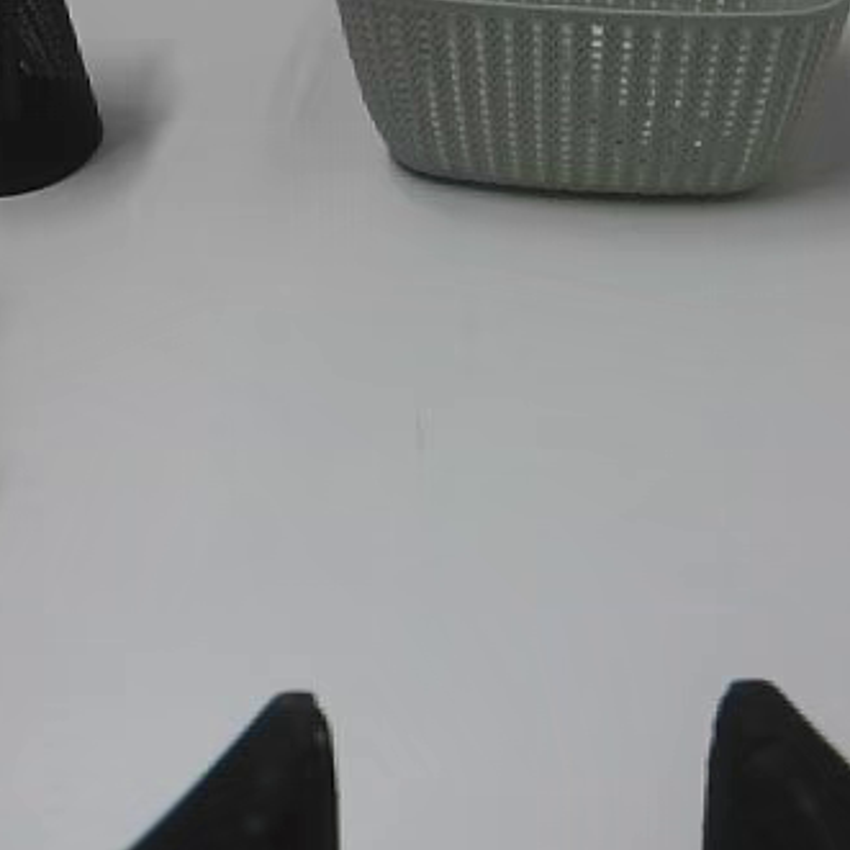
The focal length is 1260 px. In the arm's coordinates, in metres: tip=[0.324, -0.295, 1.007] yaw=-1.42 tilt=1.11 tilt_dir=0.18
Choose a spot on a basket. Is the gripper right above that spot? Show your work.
Basket: pixel (563, 73)
Spot straight below the gripper: below the image
Gap right in the image ≈ 0.010 m
Gap up in the image ≈ 0.382 m
Image right, in the arm's axes = (cos(yaw), sin(yaw)) = (cos(-1.42), sin(-1.42)) = (0.150, -0.989)
Image up, in the arm's axes = (-sin(yaw), cos(yaw)) = (0.989, 0.150)
Move = gap right × image right + gap up × image up = 0.010 × (0.150, -0.989) + 0.382 × (0.989, 0.150) = (0.379, 0.047) m
Goal = tip + move = (0.324, -0.295) + (0.379, 0.047) = (0.703, -0.248) m
Distance to move = √(0.379² + 0.047²) = 0.382 m
Lined up (within 0.02 m)? 0.382 ≥ 0.02, so no
